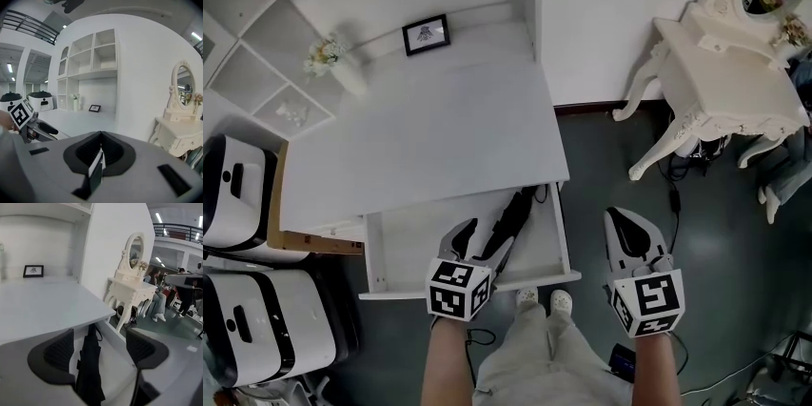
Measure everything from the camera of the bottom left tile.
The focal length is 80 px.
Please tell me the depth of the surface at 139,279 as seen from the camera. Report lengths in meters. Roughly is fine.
1.28 meters

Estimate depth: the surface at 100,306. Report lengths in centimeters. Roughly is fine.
33 centimeters

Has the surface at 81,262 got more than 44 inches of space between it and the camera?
No

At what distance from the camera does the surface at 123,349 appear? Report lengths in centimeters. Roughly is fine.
26 centimeters

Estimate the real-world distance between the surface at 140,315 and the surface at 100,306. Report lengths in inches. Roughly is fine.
63 inches

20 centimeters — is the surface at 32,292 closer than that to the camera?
No

